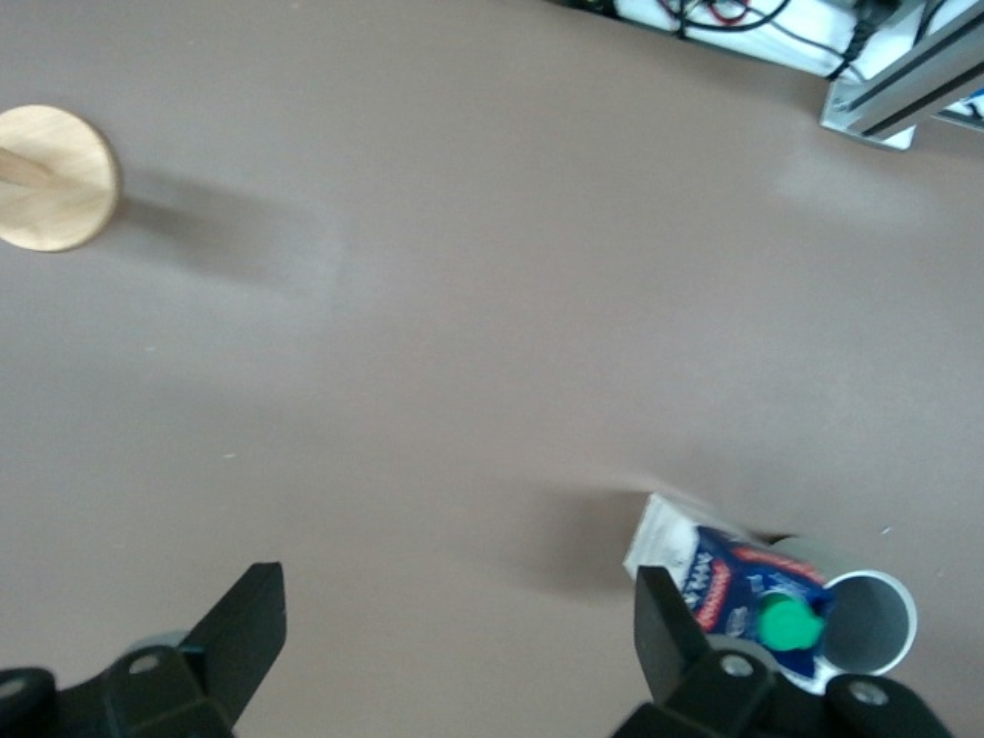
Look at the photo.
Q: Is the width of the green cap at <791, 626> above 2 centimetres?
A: Yes
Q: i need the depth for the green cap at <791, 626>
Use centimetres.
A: Close to 32.9 centimetres.
